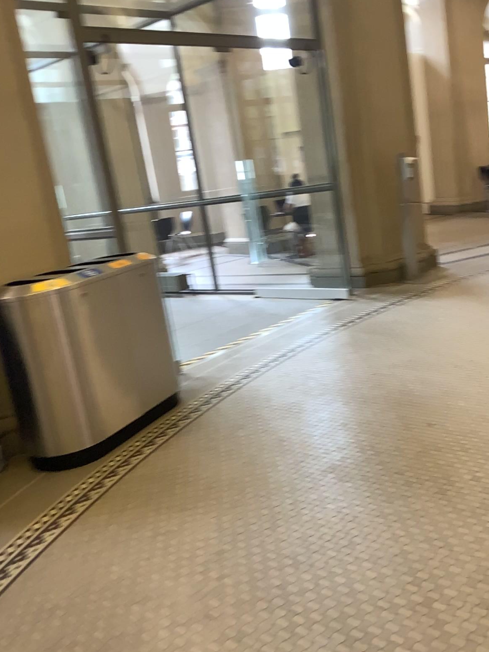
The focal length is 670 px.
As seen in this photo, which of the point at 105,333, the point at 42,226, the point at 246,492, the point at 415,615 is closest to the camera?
the point at 415,615

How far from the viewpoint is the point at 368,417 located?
144 inches

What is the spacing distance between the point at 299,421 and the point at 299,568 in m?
1.42

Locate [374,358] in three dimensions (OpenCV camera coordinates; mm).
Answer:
(915, 226, 4640)

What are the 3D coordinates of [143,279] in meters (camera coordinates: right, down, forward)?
(-0.62, -0.28, 4.09)

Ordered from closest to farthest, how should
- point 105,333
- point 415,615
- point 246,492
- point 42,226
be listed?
point 415,615, point 246,492, point 105,333, point 42,226

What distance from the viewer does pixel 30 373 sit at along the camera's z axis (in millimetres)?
3543

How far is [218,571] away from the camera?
247 cm

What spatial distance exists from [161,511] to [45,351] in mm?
1079

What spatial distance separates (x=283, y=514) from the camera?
2.79 metres

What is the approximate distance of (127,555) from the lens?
2.68 m

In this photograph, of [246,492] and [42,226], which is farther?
[42,226]

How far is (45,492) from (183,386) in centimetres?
150

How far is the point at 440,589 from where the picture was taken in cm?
216

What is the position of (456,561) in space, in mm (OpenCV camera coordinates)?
(735, 819, 2284)

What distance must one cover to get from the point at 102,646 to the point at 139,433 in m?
1.84

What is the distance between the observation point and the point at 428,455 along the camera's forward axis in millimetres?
3097

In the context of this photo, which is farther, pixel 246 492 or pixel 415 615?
pixel 246 492

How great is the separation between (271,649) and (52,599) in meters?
0.91

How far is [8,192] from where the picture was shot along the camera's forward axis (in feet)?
13.1

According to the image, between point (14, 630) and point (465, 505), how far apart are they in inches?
68.4

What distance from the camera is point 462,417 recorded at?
3434 mm
